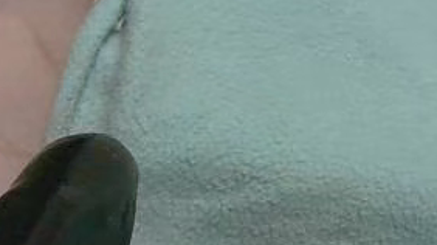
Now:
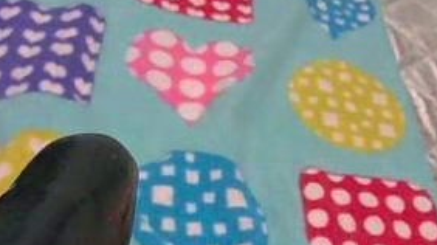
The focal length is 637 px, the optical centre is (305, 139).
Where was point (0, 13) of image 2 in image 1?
out of view
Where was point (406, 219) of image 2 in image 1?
out of view
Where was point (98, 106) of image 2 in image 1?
out of view
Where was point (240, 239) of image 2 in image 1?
out of view
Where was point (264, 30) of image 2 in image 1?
out of view
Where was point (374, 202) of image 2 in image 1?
out of view
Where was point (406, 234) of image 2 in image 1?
out of view
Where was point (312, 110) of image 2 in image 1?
out of view
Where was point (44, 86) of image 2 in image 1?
out of view
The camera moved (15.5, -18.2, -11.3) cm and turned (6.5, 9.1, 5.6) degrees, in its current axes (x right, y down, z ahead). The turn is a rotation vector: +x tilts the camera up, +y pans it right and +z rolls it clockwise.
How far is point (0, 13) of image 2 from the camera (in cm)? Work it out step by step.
In image 1: out of view, so can't triangulate
Estimated depth ≈ 59.5 cm
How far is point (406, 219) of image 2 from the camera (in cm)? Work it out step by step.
In image 1: out of view, so can't triangulate
Estimated depth ≈ 59.9 cm
